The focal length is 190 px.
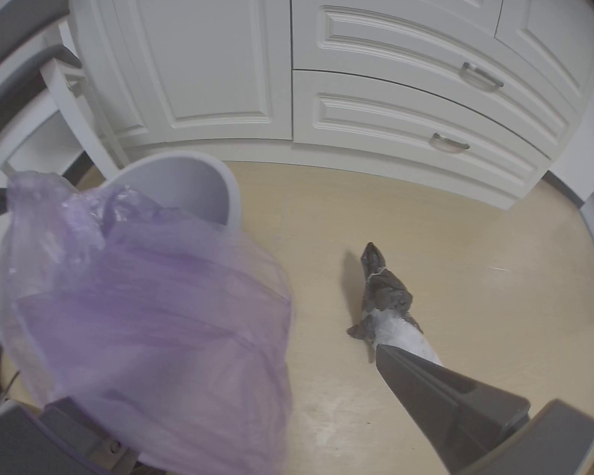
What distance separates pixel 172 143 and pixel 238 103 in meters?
0.27

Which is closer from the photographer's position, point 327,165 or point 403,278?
point 403,278

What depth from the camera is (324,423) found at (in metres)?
0.23

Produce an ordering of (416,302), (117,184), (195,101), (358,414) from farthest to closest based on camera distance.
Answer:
(195,101)
(416,302)
(358,414)
(117,184)

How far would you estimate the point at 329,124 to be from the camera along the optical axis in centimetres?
44.1

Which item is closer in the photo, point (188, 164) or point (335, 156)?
point (188, 164)

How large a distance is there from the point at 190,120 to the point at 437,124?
2.073 ft

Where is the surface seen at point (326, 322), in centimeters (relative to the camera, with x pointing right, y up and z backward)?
(5.4, -14.8, -32.5)

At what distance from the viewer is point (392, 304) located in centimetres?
24.5

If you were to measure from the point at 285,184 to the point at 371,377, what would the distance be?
47.7cm

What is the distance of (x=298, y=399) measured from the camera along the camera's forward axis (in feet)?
0.82

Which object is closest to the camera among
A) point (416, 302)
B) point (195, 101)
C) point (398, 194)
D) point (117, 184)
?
point (117, 184)

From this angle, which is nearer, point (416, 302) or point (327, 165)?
point (416, 302)

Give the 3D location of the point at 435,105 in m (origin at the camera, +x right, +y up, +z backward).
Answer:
(0.312, 0.298, -0.342)

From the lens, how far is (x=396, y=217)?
467 mm

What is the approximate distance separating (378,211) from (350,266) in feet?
0.59

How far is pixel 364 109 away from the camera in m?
0.40

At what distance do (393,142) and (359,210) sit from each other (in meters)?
0.20

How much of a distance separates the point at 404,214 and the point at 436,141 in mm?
206

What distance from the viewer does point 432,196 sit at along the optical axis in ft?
1.71

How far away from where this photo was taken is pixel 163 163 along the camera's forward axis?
0.659ft

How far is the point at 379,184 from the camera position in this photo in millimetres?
534

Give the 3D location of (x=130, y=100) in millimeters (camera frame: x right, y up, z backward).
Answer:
(-462, 408, -377)
